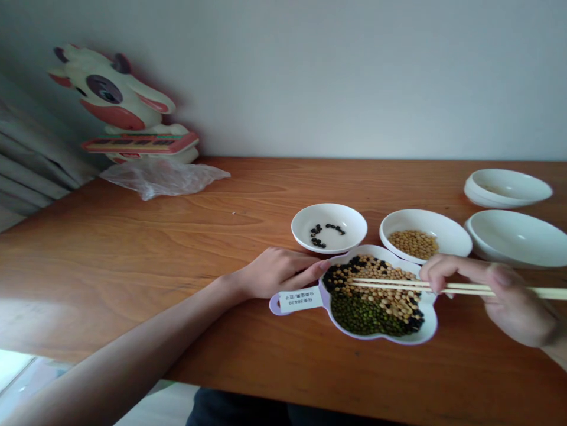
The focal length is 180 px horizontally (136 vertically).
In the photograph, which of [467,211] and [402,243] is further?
[467,211]

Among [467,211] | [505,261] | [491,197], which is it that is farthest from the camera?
[467,211]

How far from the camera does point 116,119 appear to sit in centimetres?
47.8

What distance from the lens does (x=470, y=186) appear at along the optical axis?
31.8 cm

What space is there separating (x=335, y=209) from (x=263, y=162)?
33.7cm

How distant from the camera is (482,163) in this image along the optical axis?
417 millimetres

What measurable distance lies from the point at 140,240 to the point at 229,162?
34.3 cm

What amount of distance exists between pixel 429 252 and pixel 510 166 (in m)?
0.44

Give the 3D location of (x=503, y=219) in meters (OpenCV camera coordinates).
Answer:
(0.347, 0.013, 0.253)

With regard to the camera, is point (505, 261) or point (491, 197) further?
point (491, 197)

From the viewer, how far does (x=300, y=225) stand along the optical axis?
0.997 feet

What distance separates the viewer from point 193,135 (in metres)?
0.52

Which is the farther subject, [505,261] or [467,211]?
[467,211]

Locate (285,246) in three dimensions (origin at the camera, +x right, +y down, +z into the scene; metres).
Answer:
(0.005, 0.078, 0.324)

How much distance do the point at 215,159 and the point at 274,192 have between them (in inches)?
10.95

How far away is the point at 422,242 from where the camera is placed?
277 mm

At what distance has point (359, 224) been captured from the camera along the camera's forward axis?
0.28 meters

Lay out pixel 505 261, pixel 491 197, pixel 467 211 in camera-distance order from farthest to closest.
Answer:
pixel 467 211 → pixel 491 197 → pixel 505 261

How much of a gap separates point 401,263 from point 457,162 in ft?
1.43

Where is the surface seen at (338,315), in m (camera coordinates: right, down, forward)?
(0.067, 0.163, 0.214)

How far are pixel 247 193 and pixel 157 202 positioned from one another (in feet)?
0.71

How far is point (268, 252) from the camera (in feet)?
0.89

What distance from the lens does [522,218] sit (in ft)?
0.78
